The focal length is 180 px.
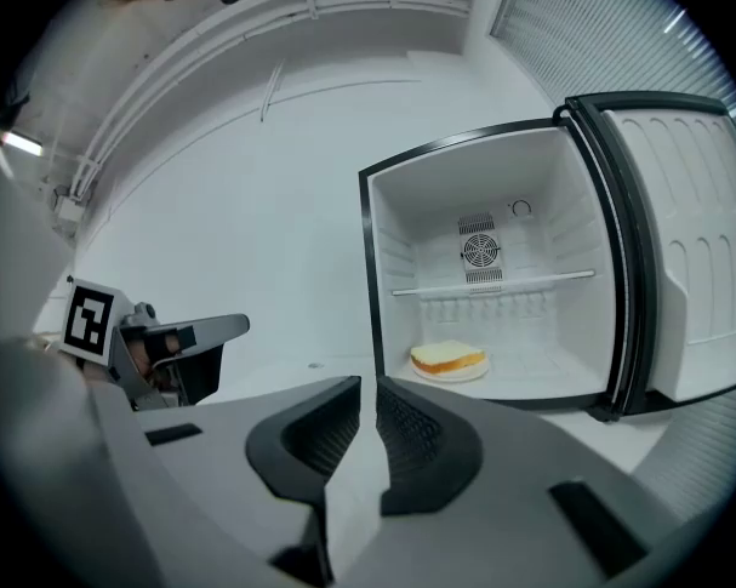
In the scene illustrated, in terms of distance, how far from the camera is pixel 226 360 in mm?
727

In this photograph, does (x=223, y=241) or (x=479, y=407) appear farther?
(x=223, y=241)

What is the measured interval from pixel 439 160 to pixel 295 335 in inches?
28.22

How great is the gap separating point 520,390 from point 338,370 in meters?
0.48

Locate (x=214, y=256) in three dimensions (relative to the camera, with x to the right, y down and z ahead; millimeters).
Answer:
(-750, -178, 734)

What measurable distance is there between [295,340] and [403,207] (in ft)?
2.00

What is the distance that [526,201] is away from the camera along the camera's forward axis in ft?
1.09

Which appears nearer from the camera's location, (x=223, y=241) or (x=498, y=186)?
(x=498, y=186)

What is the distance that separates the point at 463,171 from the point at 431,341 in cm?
41.9

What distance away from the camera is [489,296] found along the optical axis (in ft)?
1.33

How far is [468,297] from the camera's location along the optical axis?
17.08 inches

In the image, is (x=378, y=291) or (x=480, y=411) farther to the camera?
(x=378, y=291)

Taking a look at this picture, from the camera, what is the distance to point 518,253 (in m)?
0.36

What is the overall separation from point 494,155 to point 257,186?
93.0cm

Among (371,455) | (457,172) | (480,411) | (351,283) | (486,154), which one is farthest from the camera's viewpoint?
(351,283)

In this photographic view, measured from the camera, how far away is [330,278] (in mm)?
684

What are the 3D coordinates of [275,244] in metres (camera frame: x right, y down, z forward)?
(-0.385, -0.205, 0.705)

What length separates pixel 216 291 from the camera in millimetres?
730

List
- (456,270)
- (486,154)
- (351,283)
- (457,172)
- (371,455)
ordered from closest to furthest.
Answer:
1. (371,455)
2. (486,154)
3. (457,172)
4. (456,270)
5. (351,283)

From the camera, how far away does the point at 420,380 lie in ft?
1.04

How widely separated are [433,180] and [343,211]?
1.429 ft

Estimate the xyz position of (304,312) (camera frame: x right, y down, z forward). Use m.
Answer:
(-0.244, 0.071, 0.690)

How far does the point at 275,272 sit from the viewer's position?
0.70m
